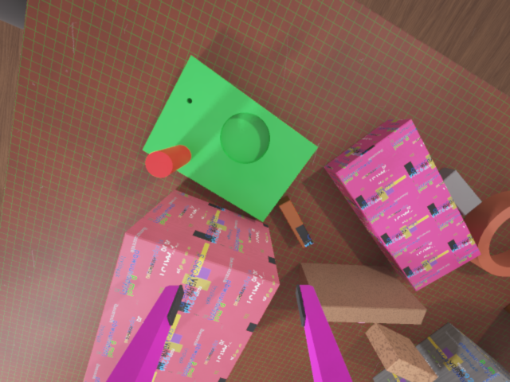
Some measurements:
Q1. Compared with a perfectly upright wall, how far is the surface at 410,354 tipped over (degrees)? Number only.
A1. 0

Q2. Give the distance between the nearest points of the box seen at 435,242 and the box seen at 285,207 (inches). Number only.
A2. 2.0

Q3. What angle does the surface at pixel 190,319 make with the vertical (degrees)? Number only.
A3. 90

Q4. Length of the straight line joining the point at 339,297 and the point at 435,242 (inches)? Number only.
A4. 4.7

